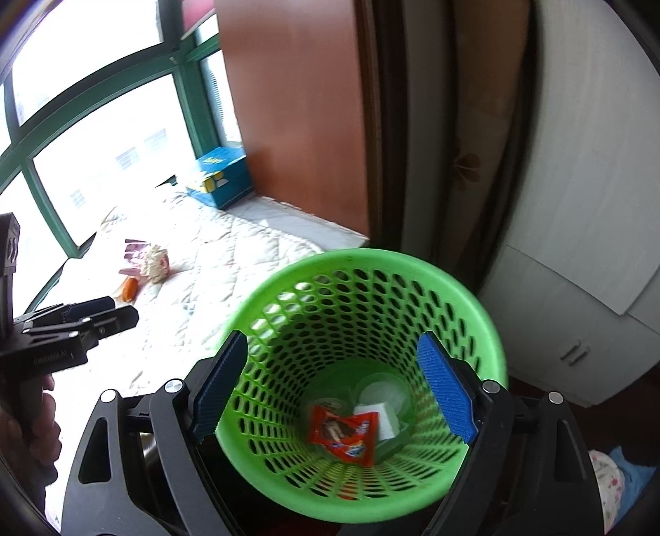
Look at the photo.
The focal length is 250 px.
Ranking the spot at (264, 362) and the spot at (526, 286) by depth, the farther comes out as the spot at (526, 286).
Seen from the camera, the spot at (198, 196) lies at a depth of 53.6 cm.
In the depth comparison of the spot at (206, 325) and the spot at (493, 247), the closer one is the spot at (206, 325).
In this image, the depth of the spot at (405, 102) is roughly 27.9 cm.
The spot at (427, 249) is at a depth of 69.4 cm.
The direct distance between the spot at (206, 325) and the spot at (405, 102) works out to 39.9 cm.
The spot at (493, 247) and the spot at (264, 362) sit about 57.2 cm from each other.
